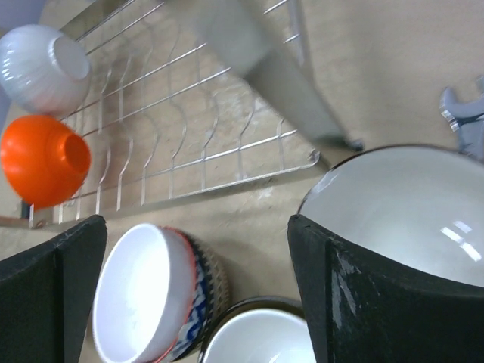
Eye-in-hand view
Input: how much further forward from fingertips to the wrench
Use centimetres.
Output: 10.2
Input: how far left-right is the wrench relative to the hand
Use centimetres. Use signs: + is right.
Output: 19.3
